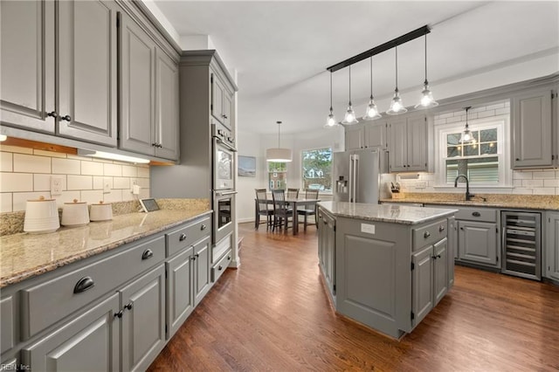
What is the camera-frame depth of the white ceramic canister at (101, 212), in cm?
170.8
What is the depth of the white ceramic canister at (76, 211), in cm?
150.2
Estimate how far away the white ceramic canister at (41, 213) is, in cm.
127.1
